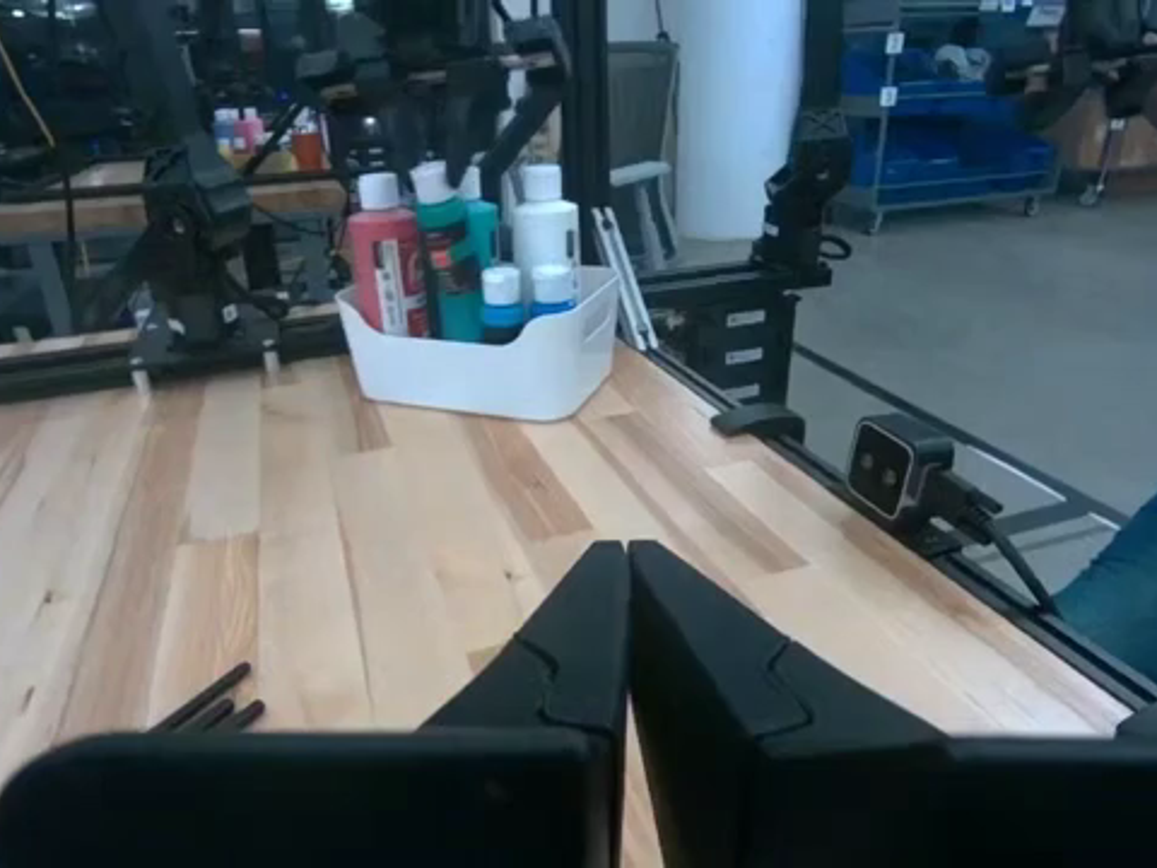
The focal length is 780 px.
camera fixed. does the red bottle located at (x=382, y=227) move left or right to get centred horizontally?
Answer: right
At a 0.11 m opening, is the red bottle located at (x=382, y=227) narrow enough for the gripper fingers? Return a boolean.
Answer: true
how far and which way, in camera directions (left/right, up/down, forward/back), is the red bottle located at (x=382, y=227) from the white bottle located at (x=548, y=215)? (in meters) A rough figure will do.
Answer: left 0.12; down 0.01; forward 0.00
How must the white bottle located at (x=548, y=215) translate in the camera frame (left/right, up/down, forward/back) to arrive where the cap located at (x=500, y=278) is? (in meters) A rough figure will do.
Answer: left 0.03; down 0.04; back 0.00
